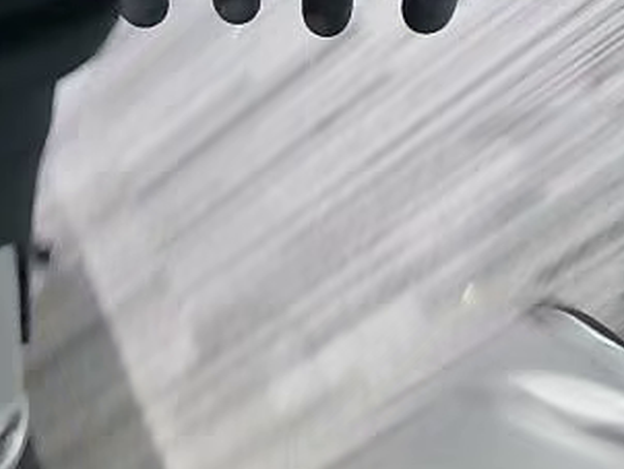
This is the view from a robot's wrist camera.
the spot at pixel 104,451 camera distance: 29.5 inches.
the spot at pixel 358,319 camera distance: 25.7 inches.
the spot at pixel 573,271 camera distance: 23.0 inches.
the spot at pixel 286,228 camera distance: 27.3 inches.
